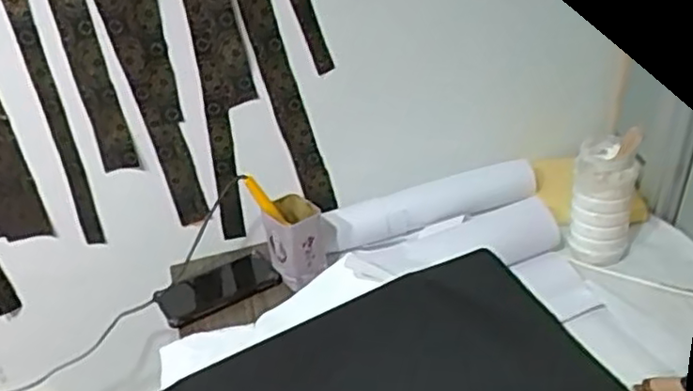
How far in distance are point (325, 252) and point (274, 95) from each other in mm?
237

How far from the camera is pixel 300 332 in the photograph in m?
0.385

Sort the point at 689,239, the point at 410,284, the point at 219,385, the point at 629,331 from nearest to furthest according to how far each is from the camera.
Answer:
the point at 219,385 < the point at 410,284 < the point at 629,331 < the point at 689,239

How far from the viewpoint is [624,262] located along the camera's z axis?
0.937 metres

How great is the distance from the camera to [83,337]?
3.464ft

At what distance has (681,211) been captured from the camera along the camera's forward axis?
0.941m

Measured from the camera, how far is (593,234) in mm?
910

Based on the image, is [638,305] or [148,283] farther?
[148,283]

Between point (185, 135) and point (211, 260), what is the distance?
0.202 metres

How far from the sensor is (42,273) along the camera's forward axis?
39.58 inches

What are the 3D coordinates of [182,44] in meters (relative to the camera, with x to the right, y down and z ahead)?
(-0.214, -0.197, 0.896)

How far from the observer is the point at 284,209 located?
0.967 metres

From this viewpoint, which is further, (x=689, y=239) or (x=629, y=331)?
(x=689, y=239)

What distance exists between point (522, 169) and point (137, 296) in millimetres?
609

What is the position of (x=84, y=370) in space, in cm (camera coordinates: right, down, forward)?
(-42.7, 28.6, 112.0)

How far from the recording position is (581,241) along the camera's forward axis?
3.046 feet

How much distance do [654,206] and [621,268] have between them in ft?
0.367

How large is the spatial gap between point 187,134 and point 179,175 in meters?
0.065

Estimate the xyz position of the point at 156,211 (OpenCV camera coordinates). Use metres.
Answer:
(-0.277, 0.024, 0.999)

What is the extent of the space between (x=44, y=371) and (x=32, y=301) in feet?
0.409

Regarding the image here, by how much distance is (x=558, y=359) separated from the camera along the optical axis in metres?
0.365

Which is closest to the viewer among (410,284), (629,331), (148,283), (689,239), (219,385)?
(219,385)
